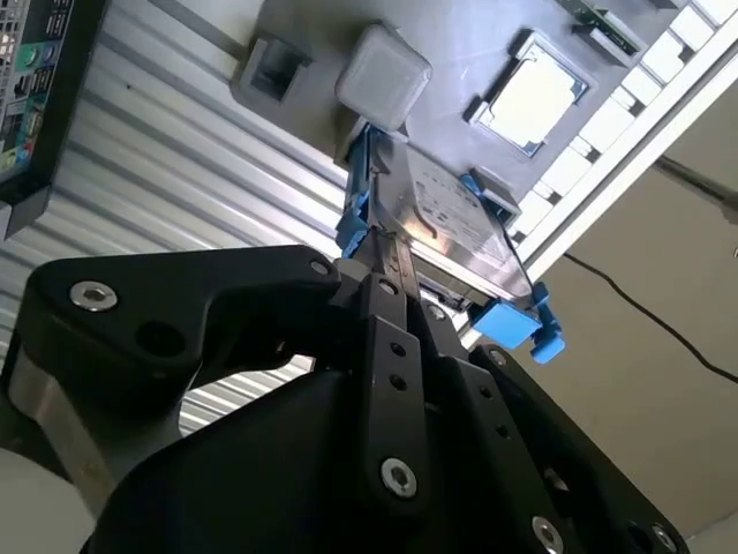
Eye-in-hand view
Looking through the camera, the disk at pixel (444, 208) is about 25.2cm away.
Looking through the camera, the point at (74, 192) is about 34.4cm away.
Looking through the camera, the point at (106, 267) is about 7.8cm away.
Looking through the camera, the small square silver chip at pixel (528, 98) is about 29.1cm away.
